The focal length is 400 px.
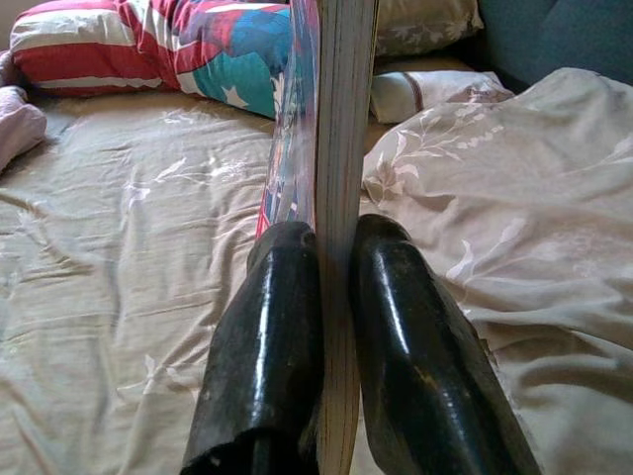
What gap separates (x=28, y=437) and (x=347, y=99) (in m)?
0.477

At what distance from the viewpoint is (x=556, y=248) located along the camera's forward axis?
36.2 centimetres

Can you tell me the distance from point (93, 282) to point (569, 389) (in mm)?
553

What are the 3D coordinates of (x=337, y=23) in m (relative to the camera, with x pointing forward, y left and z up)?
(0.074, -0.004, 0.040)

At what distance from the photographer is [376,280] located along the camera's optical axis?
0.230 ft

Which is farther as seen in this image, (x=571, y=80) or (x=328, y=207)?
(x=571, y=80)

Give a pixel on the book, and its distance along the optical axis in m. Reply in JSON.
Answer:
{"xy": [331, 148], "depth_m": 0.080}

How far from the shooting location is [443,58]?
0.934m

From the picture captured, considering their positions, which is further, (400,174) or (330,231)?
(400,174)

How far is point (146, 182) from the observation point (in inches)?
27.43

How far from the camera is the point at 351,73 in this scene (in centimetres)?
7.7

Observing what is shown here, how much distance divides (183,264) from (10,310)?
0.223m

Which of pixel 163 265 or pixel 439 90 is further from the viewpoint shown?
pixel 439 90

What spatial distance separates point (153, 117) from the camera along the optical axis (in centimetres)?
85.6

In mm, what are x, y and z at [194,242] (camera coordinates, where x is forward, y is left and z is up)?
(578, 176, -13)

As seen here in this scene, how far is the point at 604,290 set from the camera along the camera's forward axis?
0.313 meters

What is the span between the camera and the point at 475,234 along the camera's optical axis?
0.415m

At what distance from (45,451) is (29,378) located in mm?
97
